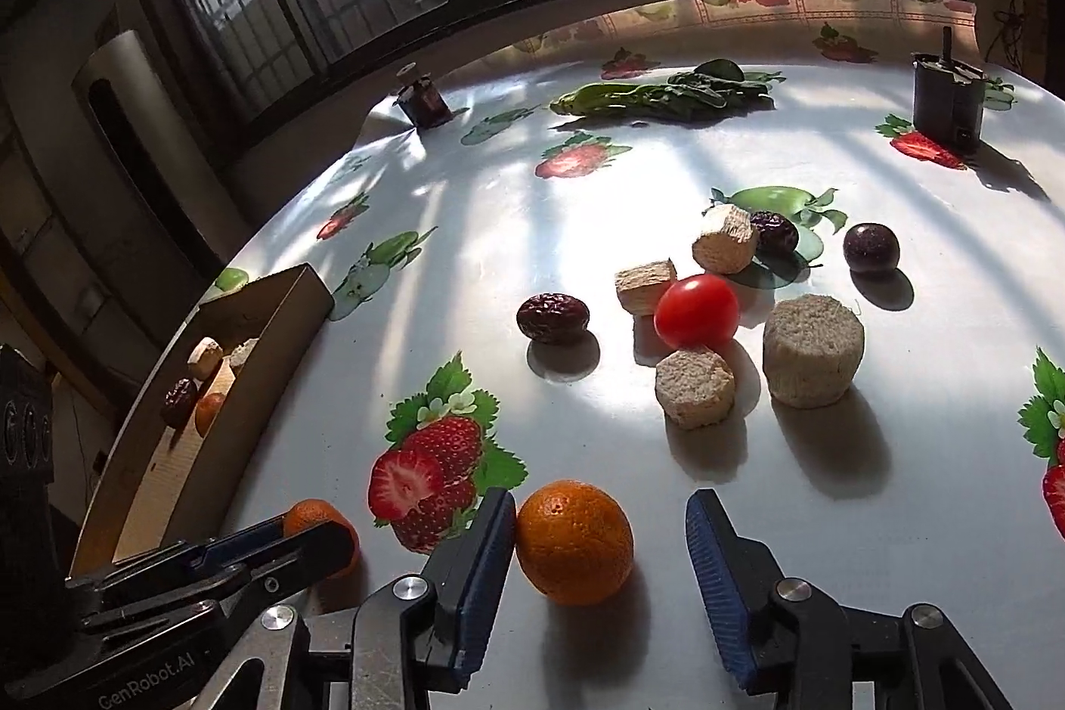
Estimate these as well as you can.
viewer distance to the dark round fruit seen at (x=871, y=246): 16.5 centimeters
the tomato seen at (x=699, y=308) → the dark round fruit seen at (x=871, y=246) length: 8.5 centimeters
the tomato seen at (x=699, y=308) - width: 3.1 centimeters
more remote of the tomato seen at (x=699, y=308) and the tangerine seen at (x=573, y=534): The tomato
